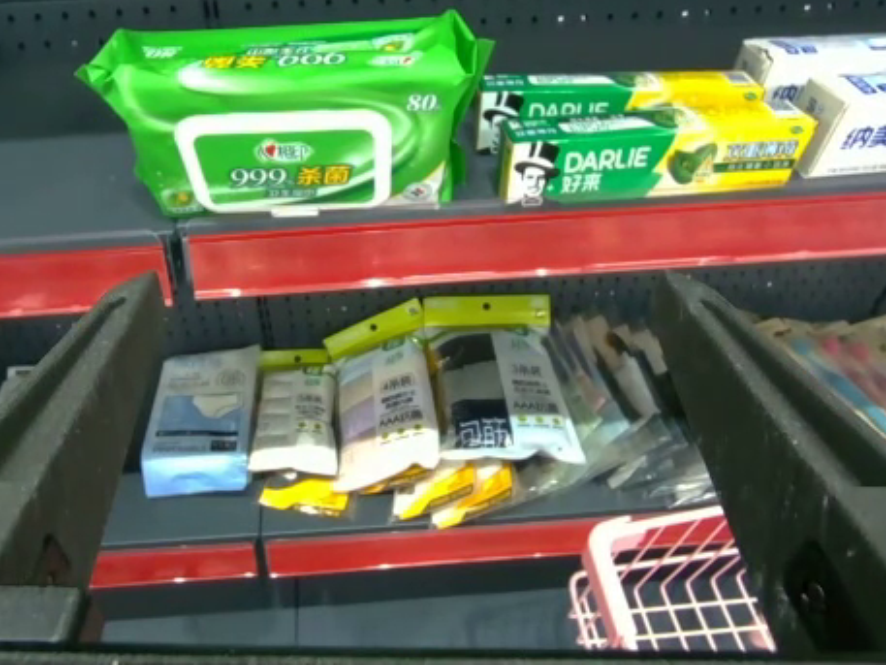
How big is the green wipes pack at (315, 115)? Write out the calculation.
Real size ≈ 17.9 cm
Edges: (128, 127), (466, 107)
Apparent size = sqrt((466 - 128)^2 + (127 - 107)^2) = 339 px
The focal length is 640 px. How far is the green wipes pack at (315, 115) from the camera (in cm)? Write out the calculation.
Distance = focal length * real size / apparent size = 640 * 17.9 / 339 = 33.8 cm
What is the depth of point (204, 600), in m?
0.992
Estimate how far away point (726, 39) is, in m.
0.593
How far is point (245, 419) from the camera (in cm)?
75.3
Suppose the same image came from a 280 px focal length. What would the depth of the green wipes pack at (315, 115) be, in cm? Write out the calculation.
Distance = focal length * real size / apparent size = 280 * 17.9 / 339 = 14.8 cm
